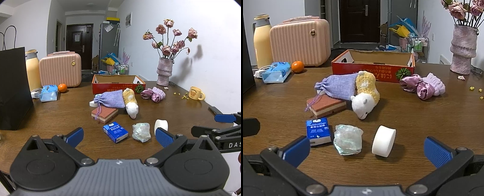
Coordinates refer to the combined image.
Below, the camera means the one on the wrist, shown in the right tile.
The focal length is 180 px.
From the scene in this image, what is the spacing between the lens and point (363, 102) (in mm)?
441

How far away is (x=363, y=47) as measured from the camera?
4631 mm

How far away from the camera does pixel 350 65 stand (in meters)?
0.684

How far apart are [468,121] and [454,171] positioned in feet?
1.518

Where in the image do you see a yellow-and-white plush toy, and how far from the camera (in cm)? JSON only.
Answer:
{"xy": [365, 95], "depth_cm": 47.0}

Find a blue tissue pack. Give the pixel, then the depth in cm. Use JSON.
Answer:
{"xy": [317, 131], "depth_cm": 39.1}

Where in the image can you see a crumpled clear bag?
(348,139)

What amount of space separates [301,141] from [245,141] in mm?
391

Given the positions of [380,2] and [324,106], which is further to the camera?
[380,2]

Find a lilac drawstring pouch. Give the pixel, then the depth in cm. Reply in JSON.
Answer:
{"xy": [339, 84], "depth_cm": 50.3}

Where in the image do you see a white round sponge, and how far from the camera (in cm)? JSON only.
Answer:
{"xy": [383, 141], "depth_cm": 32.4}

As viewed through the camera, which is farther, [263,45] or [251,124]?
[263,45]

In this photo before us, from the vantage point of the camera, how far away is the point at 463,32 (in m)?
0.673

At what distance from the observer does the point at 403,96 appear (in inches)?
23.05

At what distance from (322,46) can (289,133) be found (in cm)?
52.7

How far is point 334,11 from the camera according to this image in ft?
14.028

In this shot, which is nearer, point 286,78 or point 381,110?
point 381,110

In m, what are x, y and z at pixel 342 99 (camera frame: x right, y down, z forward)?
(-0.060, 0.005, 0.506)

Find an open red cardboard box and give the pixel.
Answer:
(373, 69)

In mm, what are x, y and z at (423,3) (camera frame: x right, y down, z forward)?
(951, -1505, 2393)

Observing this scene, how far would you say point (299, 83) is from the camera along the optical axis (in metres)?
0.699

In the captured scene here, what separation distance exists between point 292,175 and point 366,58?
0.859 metres

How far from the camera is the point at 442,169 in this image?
0.068 m
